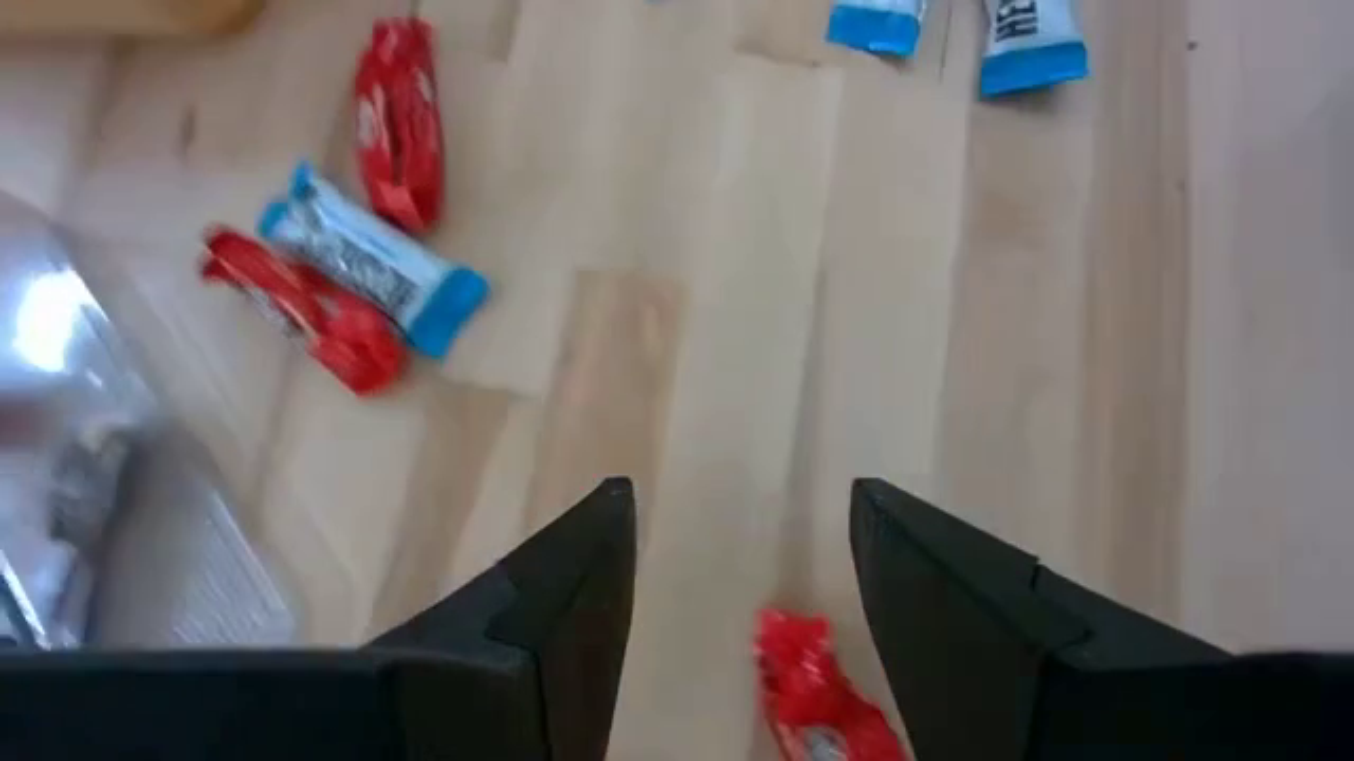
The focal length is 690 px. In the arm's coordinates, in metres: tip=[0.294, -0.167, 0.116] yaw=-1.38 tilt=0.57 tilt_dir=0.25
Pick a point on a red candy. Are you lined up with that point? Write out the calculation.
Red candy: at (815, 688)
Spot straight below the gripper: (729, 523)
Offset right in the picture: about 0.023 m
Offset up in the picture: about -0.047 m
Picture right, in the arm's axes = (cos(yaw), sin(yaw)) = (cos(-1.38), sin(-1.38)) = (0.190, -0.982)
Picture up, in the arm's axes = (-sin(yaw), cos(yaw)) = (0.982, 0.190)
Move = offset right * picture right + offset up * picture up = 0.023 * (0.190, -0.982) + (-0.047) * (0.982, 0.190) = (-0.042, -0.032) m
New position = tip + move = (0.294, -0.167) + (-0.042, -0.032) = (0.252, -0.199) m
Length of the move = sqrt((-0.042)^2 + (-0.032)^2) = 0.053 m
Lined up (within 0.02 m)? 0.053 >= 0.02, so no
